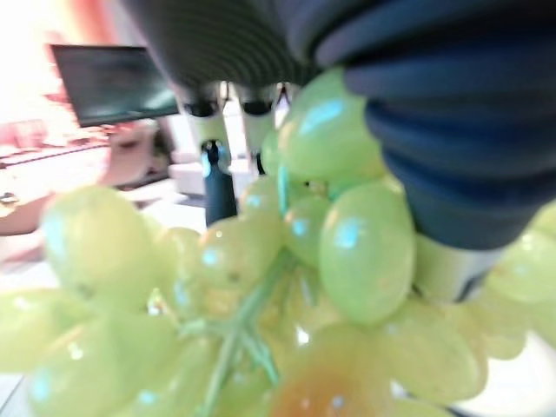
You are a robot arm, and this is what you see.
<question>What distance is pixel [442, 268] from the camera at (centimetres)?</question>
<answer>6.3 centimetres.</answer>
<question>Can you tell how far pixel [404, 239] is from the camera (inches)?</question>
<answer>2.4 inches.</answer>
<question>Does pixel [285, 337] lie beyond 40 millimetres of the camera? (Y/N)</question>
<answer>Y.</answer>
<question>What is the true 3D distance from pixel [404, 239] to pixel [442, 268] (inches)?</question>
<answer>0.5 inches.</answer>
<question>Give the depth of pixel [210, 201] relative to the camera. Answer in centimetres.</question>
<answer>12.6 centimetres.</answer>
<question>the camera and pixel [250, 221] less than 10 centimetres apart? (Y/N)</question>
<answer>Y.</answer>
